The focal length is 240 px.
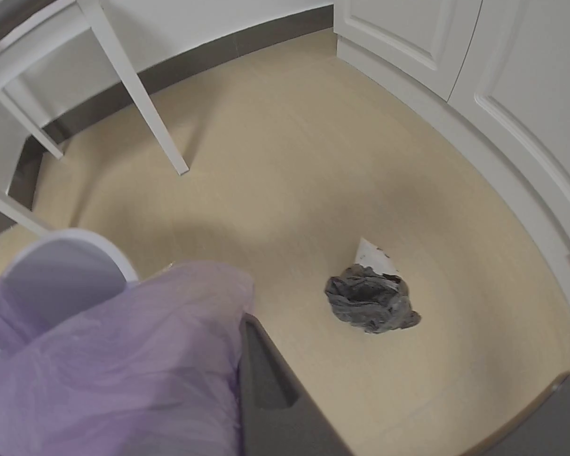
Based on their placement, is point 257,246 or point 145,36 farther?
point 145,36

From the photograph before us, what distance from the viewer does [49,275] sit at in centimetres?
19.7

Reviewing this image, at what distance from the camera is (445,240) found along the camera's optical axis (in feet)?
1.38

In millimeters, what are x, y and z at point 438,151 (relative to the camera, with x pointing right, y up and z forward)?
(355, 158, 505)

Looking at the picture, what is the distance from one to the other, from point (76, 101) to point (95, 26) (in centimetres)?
53.0

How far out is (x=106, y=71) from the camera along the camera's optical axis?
498 mm

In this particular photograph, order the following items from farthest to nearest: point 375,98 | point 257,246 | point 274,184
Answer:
point 375,98 > point 274,184 > point 257,246

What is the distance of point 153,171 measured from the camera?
19.76 inches

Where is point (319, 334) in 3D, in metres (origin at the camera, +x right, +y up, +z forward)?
(0.055, -0.160, 0.366)

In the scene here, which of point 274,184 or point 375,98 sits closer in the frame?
point 274,184

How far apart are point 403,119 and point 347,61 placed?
11.13 inches

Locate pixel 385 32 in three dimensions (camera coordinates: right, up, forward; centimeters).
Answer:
(26.7, 44.4, 46.1)

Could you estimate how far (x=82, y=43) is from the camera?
0.39 m

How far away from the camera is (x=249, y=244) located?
0.43 meters

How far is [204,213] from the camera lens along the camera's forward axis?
454mm

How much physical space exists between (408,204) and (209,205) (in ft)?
1.26

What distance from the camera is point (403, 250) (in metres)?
0.42

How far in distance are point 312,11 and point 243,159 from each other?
688 mm

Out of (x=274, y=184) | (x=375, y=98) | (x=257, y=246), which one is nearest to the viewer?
(x=257, y=246)

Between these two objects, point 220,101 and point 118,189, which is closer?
point 118,189

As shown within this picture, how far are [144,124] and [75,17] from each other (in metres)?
0.45

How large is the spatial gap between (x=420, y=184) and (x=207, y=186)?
17.15 inches

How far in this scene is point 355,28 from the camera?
52.2 cm
